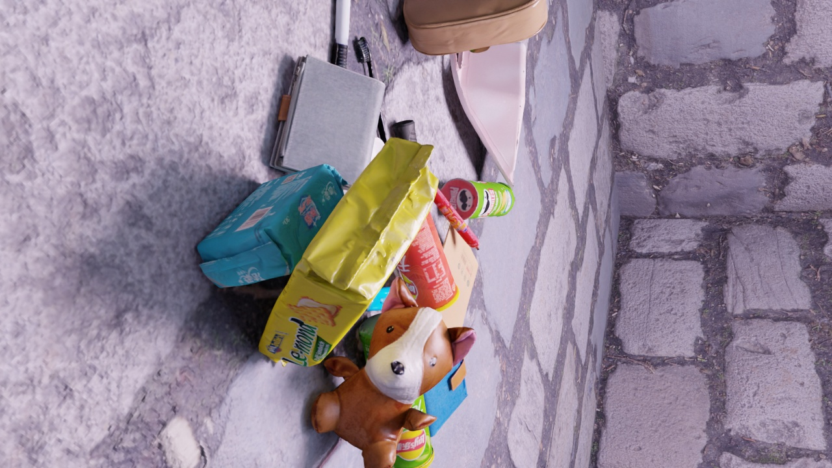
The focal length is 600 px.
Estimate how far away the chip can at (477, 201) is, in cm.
109.1
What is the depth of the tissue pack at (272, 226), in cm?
54.5
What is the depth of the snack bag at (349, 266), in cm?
55.4
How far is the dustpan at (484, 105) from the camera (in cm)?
112.9
